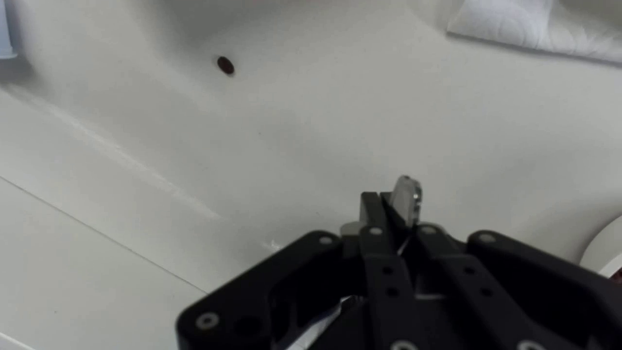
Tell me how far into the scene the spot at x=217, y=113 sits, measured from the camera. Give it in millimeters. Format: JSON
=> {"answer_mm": 247}
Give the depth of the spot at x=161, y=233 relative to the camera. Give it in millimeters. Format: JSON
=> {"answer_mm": 312}
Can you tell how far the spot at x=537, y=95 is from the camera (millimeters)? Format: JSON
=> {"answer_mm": 209}
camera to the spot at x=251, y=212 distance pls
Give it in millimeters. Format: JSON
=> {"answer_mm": 285}
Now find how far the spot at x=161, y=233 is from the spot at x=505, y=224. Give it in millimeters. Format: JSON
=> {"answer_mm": 276}
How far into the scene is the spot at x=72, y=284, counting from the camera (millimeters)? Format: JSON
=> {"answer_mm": 282}
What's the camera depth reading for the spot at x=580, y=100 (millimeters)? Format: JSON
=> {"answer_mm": 207}
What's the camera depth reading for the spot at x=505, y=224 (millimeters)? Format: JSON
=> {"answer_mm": 253}
